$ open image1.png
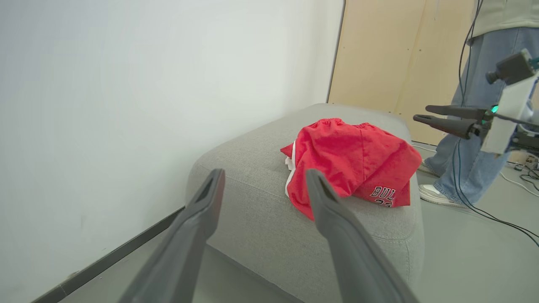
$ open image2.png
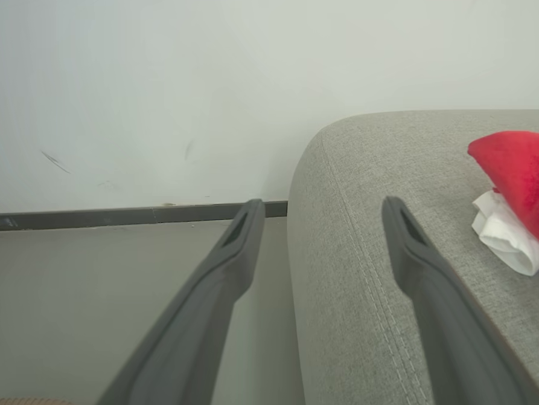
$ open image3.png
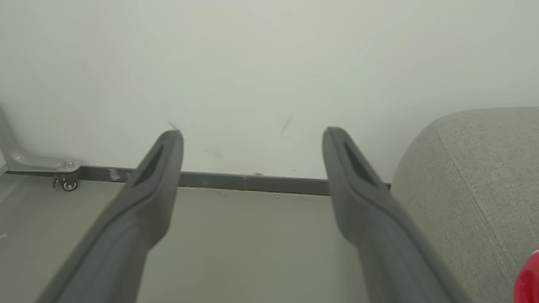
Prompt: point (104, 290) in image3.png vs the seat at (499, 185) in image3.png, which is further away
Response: seat at (499, 185) in image3.png

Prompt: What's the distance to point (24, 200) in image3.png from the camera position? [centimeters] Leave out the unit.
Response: 92

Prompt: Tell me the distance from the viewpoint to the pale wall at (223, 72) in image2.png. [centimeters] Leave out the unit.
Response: 57

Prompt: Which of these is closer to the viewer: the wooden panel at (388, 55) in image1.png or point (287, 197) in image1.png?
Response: point (287, 197) in image1.png

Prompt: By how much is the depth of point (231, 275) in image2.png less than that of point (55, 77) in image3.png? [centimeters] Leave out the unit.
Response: 76

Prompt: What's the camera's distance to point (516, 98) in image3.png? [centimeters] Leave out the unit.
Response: 72

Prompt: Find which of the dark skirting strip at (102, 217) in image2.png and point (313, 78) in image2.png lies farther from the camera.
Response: dark skirting strip at (102, 217) in image2.png

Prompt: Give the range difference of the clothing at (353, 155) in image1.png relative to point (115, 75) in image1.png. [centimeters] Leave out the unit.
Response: -12

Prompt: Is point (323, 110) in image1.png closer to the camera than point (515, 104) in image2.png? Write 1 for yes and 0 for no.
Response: 0

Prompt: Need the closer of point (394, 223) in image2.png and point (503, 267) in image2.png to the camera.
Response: point (394, 223) in image2.png

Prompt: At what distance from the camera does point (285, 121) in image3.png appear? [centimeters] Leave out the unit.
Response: 82

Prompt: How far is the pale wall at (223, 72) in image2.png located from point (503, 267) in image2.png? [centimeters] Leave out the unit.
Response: 54

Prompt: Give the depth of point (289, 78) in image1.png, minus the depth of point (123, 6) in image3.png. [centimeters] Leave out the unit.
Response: 54

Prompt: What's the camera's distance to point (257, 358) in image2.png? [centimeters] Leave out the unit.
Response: 51

